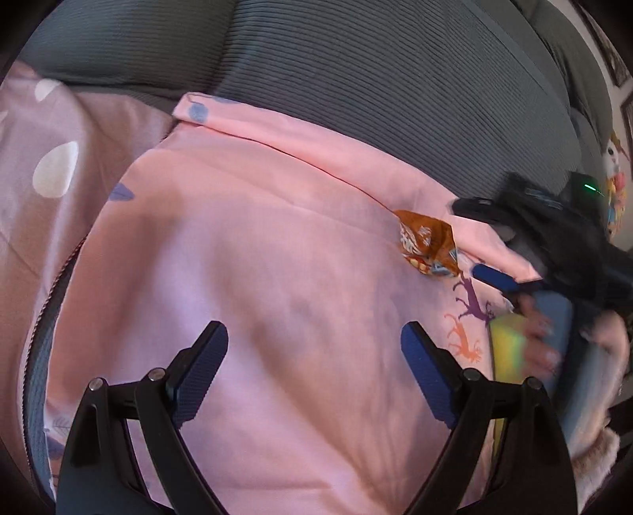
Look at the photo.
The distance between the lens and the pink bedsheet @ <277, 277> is 0.19 m.
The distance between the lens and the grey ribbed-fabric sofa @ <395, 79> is 0.21 m.
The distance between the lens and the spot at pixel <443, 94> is 0.22 m.
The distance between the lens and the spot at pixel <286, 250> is 0.20 m.
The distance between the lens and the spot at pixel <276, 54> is 0.21 m.
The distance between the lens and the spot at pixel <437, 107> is 0.23 m.
